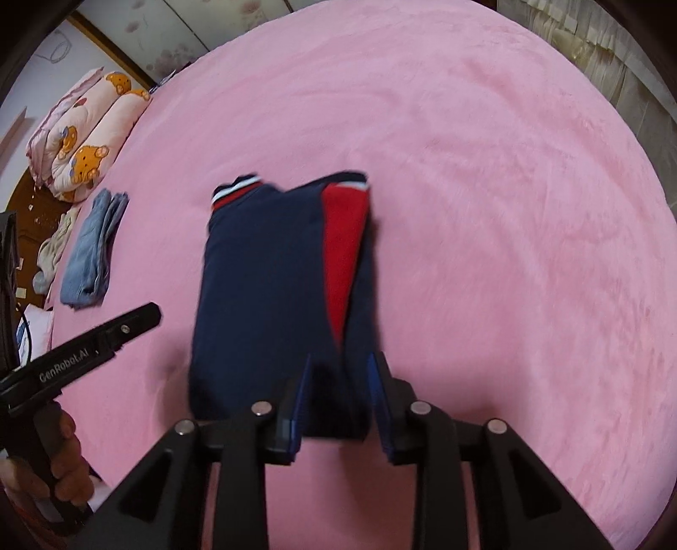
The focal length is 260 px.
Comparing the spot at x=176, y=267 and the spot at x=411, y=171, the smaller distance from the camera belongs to the spot at x=411, y=171.
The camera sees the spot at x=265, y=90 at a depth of 32.6 centimetres.
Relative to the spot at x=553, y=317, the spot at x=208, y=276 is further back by 5.2 centimetres.
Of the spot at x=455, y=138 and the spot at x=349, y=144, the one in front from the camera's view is the spot at x=455, y=138.
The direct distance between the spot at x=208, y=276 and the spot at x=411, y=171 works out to 17.7 centimetres.
